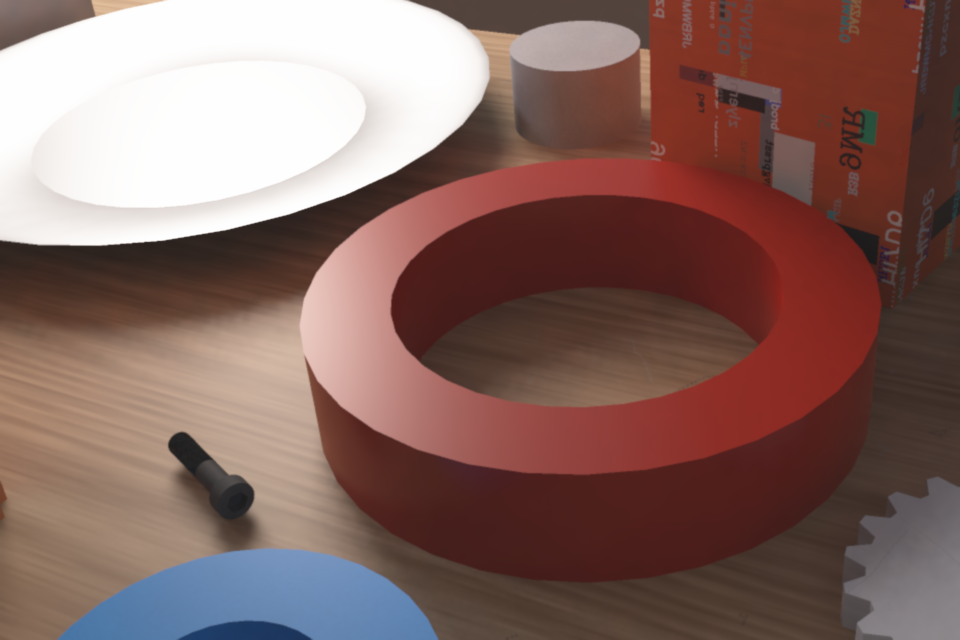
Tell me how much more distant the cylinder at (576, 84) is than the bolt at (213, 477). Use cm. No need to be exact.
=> 10
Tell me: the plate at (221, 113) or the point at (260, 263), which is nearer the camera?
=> point at (260, 263)
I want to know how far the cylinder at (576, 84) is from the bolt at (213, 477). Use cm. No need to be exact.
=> 16
